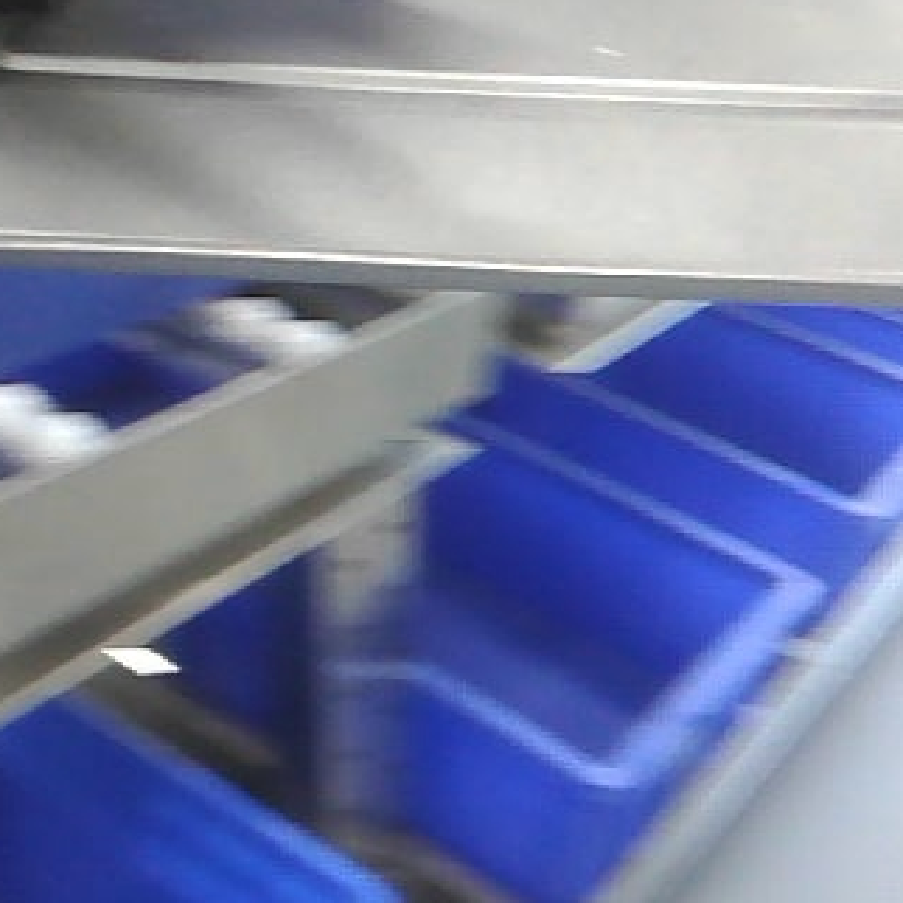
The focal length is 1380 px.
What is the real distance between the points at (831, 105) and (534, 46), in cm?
5.6
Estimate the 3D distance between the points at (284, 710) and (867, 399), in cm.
81.7
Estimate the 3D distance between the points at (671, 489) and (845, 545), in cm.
19.4
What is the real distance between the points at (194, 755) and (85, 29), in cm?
66.8
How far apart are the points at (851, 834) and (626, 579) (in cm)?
40.5
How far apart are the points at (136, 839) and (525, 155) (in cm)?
75.2
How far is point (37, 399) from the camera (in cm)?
59.2
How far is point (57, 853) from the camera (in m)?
0.934
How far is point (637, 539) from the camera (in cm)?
132.1
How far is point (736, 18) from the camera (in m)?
0.262
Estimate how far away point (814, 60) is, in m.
0.256
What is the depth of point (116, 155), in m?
0.242
